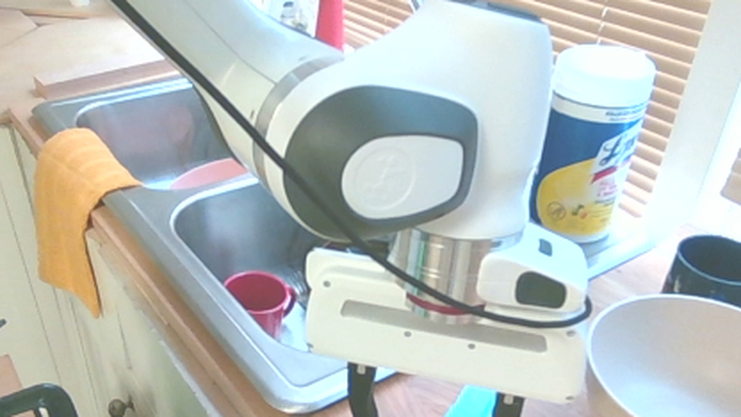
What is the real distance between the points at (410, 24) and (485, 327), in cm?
20.5
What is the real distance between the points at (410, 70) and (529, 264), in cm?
14.6
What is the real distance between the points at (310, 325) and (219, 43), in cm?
20.7
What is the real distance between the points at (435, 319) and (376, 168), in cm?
16.1
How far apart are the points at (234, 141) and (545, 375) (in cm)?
25.9
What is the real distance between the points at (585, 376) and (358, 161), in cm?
22.8
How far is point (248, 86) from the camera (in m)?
0.422
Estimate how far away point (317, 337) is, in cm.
52.3
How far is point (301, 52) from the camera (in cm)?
41.5
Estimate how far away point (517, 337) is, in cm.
47.3
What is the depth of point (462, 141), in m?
0.371
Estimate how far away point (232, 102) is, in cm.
43.6
